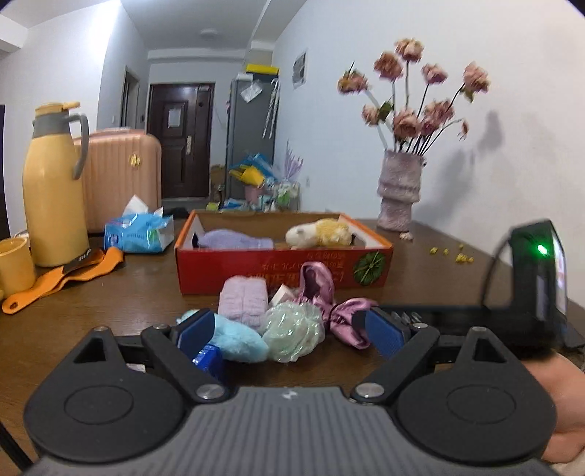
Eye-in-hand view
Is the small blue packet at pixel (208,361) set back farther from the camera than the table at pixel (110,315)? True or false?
False.

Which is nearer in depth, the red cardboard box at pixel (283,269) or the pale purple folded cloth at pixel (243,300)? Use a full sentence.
Comparing the red cardboard box at pixel (283,269) and the pale purple folded cloth at pixel (243,300), the smaller distance from the camera belongs to the pale purple folded cloth.

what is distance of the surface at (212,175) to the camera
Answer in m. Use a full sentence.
The surface at (212,175) has a depth from the camera of 4.406 m.

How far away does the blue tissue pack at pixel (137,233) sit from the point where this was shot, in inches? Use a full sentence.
The estimated depth of the blue tissue pack at pixel (137,233) from the camera is 18.3 in.

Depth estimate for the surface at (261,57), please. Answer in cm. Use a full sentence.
The z-distance from the camera to the surface at (261,57) is 317.5 cm.

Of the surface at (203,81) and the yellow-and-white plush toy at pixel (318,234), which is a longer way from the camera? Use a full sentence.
Depth comparison of the surface at (203,81) and the yellow-and-white plush toy at pixel (318,234): the farther is the surface at (203,81).

